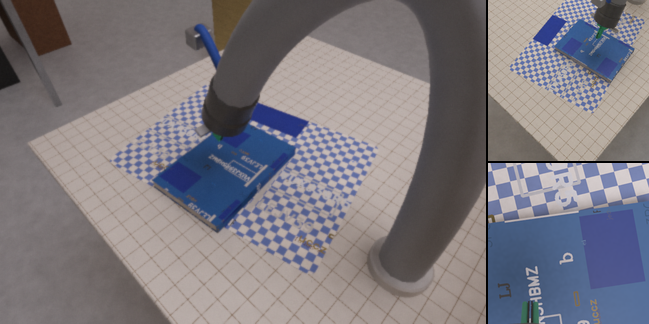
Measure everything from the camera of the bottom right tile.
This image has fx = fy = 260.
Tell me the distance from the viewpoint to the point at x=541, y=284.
~22.2 cm
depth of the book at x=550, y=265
~22.5 cm
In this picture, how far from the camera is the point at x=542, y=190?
~25.1 cm
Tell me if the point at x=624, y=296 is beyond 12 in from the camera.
No
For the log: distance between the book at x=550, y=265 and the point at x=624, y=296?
~6.8 cm
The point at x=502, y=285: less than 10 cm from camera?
No
